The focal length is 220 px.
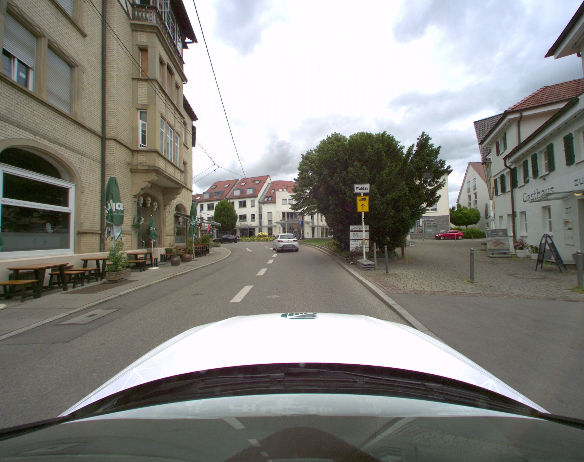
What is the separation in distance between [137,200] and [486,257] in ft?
58.9

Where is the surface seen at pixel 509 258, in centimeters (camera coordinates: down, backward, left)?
(139, -1077, -1055)

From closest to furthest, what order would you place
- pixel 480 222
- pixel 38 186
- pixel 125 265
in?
pixel 125 265, pixel 38 186, pixel 480 222

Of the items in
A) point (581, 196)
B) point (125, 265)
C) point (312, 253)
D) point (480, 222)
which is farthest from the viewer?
point (480, 222)

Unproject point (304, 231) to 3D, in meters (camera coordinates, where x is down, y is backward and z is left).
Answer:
(0.48, -50.23, -1.96)

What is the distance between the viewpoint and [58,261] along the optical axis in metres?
6.80

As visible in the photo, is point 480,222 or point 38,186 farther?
point 480,222

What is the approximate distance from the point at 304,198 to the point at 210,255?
44.7ft

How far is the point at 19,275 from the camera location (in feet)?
18.4

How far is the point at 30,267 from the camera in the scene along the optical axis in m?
5.50

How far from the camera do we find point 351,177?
8482 mm

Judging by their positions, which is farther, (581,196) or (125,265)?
(581,196)

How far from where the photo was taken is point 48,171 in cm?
882

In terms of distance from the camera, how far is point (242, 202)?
172 ft

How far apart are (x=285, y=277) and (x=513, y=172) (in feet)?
48.8

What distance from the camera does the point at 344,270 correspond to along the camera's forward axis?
8.20m

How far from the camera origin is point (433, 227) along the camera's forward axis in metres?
38.6

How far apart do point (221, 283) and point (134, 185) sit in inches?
276

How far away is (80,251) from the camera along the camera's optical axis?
772 centimetres

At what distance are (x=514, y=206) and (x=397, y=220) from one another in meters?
9.09

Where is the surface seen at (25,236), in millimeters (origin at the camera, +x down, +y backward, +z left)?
(182, -6071, 7526)

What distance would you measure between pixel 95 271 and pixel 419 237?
4277cm

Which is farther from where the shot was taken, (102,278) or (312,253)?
(312,253)
